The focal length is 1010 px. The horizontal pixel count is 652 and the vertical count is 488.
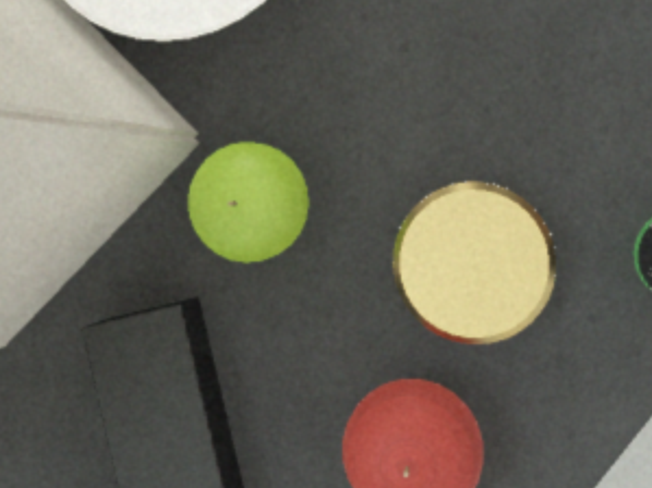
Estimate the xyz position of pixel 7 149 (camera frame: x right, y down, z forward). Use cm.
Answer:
(-11.8, -3.5, 37.3)

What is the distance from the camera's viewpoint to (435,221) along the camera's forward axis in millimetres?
533

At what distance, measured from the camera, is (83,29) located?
1.848 feet

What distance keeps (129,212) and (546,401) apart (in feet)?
0.845

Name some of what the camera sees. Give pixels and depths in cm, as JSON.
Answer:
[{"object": "can", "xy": [474, 262], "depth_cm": 53.1}]

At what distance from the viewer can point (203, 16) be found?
0.553 meters

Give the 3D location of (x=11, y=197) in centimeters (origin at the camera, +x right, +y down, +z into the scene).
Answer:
(-12.9, -1.9, 41.8)

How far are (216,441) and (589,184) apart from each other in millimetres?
247

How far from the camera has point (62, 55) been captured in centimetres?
47.2

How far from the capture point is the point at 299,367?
23.04 inches

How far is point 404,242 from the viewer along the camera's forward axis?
0.536 meters

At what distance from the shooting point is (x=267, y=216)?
1.724 feet

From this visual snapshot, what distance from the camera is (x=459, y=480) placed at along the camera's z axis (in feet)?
1.691
